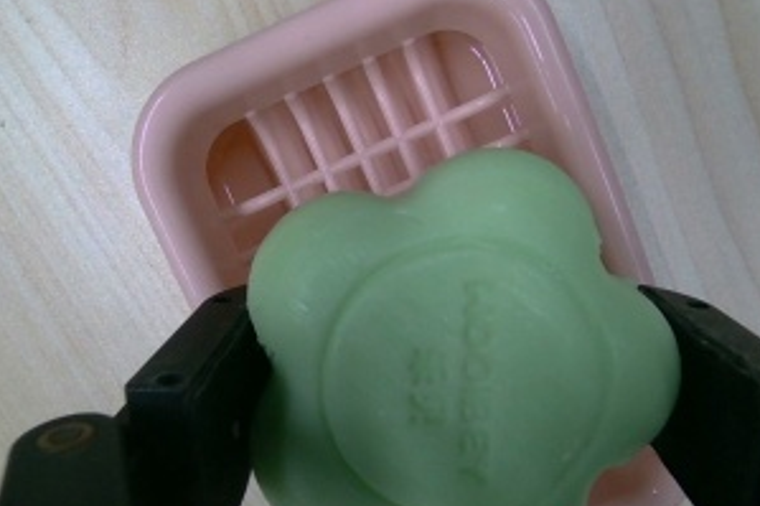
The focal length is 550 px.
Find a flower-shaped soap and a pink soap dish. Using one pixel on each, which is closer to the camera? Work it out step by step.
Flower-shaped soap: at (476, 367), depth ≈ 6.8 cm
Pink soap dish: at (418, 72), depth ≈ 11.6 cm
Comparison: 6.8 < 11.6
Closer: flower-shaped soap
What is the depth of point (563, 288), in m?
0.07
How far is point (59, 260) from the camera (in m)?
0.14
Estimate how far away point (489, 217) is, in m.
0.07
